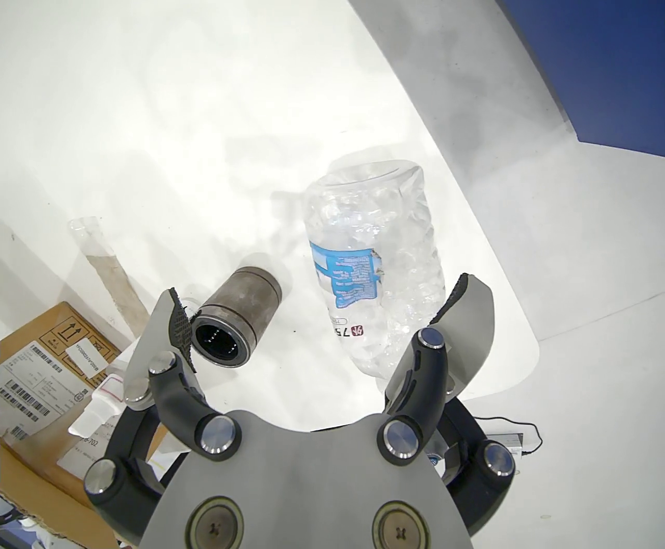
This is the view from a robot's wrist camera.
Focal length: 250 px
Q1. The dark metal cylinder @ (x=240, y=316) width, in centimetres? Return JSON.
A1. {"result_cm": 4.8}

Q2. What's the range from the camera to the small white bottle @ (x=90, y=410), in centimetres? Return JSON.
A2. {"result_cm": 17.0}

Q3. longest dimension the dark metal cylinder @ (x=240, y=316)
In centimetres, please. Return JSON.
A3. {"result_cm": 8.2}

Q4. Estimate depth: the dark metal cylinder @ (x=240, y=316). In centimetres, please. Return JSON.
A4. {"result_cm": 17.8}

